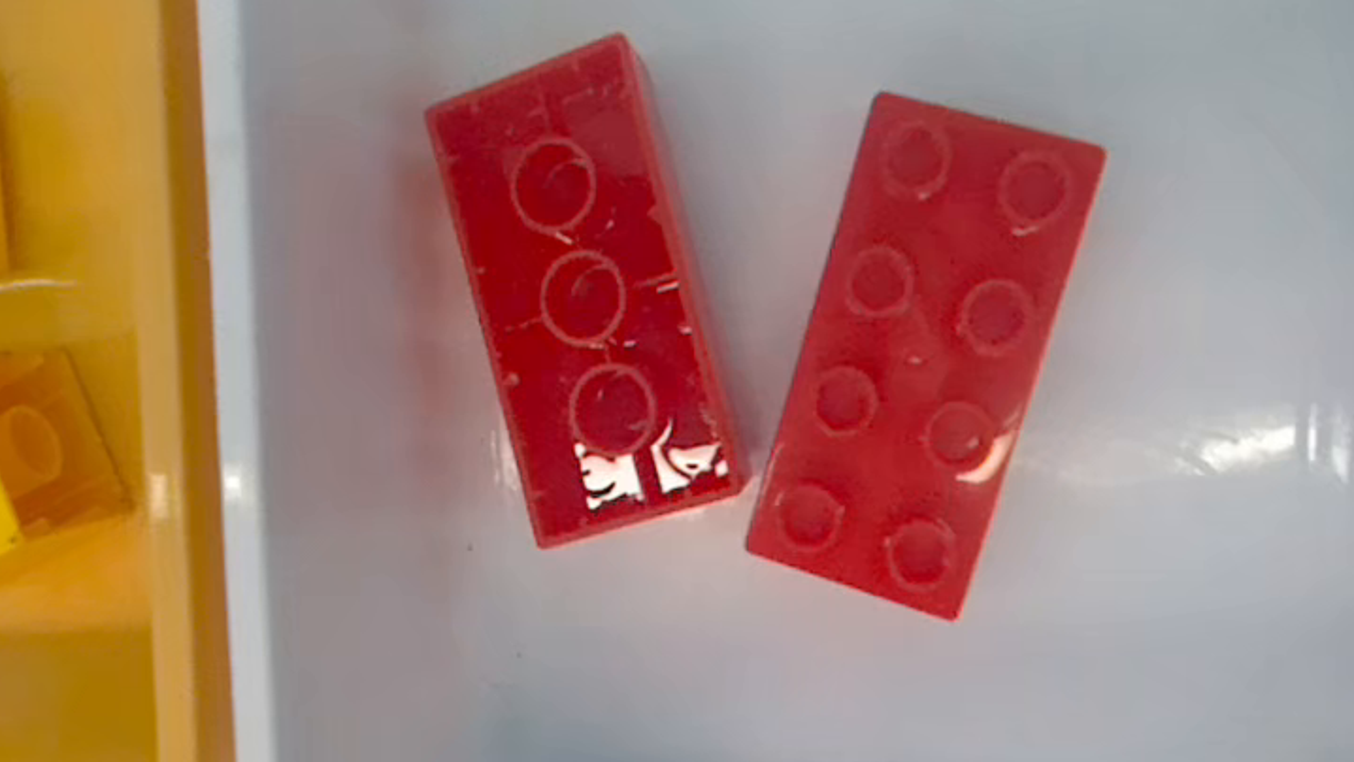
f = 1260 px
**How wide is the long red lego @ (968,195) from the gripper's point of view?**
0.031 m

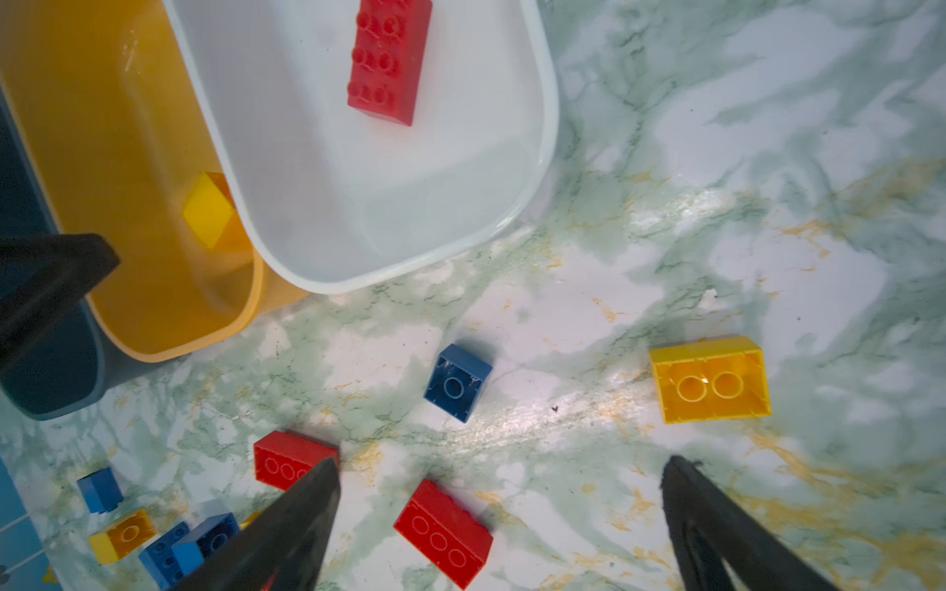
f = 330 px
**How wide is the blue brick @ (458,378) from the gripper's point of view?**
0.033 m

